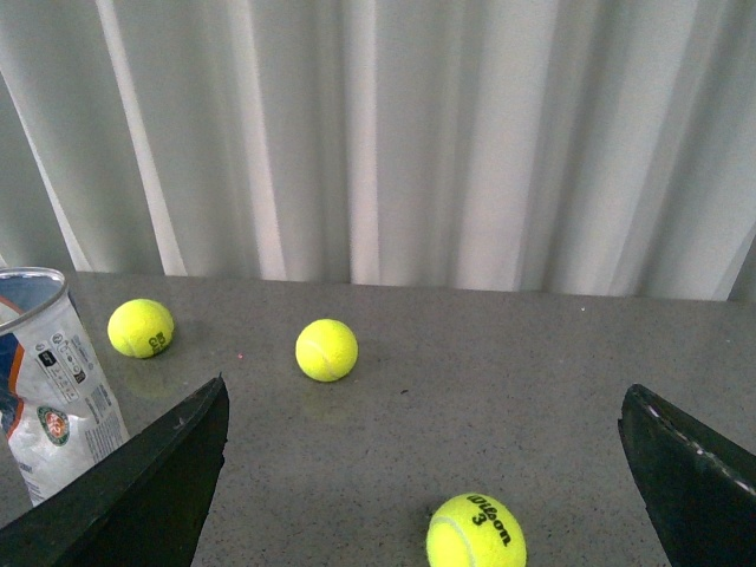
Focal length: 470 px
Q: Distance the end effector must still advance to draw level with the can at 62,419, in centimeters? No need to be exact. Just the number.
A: 13
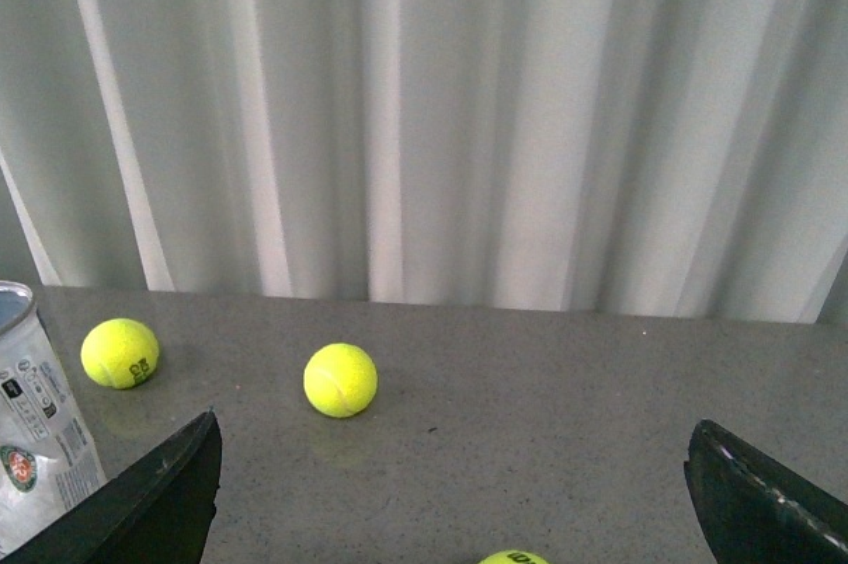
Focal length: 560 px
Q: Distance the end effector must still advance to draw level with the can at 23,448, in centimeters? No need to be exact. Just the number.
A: 12
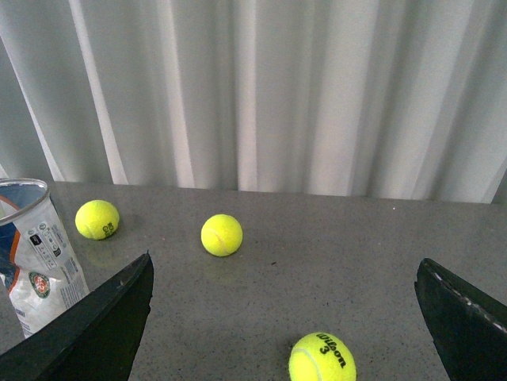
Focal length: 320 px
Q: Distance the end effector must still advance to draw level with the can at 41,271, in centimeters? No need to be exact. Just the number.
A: 11
